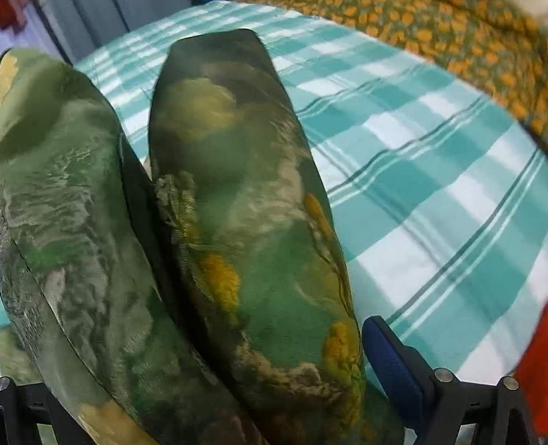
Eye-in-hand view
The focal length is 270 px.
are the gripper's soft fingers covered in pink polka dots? no, they have a mottled green camouflage-like look with some yellowish patches.
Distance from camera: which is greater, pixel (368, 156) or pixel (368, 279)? Pixel (368, 156)
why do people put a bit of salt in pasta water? it seasons the pasta while it cooks so it tastes less bland.
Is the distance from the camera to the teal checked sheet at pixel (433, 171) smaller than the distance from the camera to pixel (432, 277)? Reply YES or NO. NO
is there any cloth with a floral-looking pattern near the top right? yes, there is
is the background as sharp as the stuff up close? no, the background looks softer and a bit blurry compared with the things up close.
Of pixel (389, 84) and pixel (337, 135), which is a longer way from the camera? Pixel (389, 84)
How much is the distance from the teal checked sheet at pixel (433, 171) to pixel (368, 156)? 3.9 inches
